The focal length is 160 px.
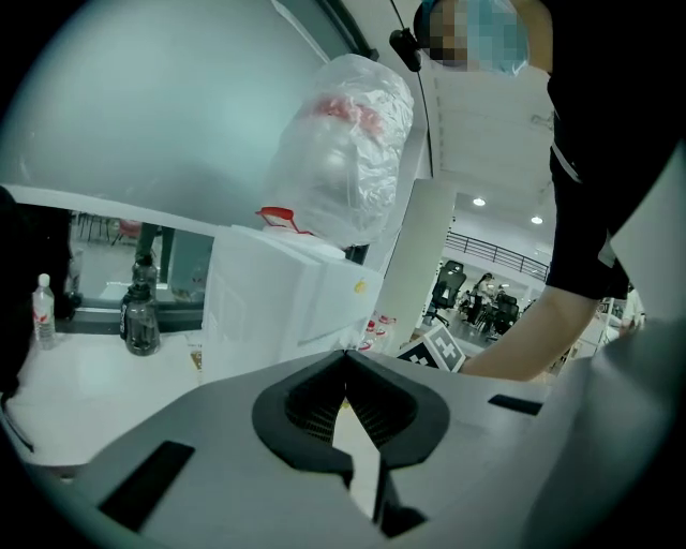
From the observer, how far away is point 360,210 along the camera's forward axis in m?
0.27

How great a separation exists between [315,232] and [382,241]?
1484 mm

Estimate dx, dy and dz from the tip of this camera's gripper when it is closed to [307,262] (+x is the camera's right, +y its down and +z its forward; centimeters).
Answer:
(-4.5, -6.4, 5.0)

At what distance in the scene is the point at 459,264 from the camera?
3.01 metres

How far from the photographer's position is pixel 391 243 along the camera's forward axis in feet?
5.38

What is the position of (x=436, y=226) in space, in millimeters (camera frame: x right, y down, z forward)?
(917, -458, 1447)

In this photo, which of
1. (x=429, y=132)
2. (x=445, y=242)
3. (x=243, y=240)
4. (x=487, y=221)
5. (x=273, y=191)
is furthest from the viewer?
(x=487, y=221)

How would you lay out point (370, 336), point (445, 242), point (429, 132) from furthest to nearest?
1. point (429, 132)
2. point (445, 242)
3. point (370, 336)

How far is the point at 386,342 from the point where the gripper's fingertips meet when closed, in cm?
146.0

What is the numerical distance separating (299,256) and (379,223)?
199mm

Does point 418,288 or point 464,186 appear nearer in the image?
point 418,288

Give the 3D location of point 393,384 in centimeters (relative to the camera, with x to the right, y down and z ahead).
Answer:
(2.3, 5.1, 6.4)

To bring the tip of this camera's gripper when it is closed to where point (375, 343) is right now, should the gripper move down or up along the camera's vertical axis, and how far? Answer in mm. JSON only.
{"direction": "down", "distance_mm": 468}

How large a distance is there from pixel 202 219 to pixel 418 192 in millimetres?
1843

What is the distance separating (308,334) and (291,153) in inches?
11.95

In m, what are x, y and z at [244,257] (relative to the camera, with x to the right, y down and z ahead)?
(-0.142, -0.022, 0.211)

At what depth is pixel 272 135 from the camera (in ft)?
2.12

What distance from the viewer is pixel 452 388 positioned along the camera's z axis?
56mm

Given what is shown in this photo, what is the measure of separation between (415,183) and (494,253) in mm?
4309

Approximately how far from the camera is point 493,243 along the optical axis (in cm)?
361.5

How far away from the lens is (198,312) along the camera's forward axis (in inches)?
22.92

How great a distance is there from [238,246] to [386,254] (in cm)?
156.3

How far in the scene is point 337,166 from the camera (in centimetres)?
23.0

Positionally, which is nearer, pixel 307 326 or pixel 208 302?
pixel 307 326

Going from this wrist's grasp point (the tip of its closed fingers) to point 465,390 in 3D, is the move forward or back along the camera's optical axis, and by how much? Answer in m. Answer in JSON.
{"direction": "back", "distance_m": 0.058}

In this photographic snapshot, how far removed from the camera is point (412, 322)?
58.34 inches
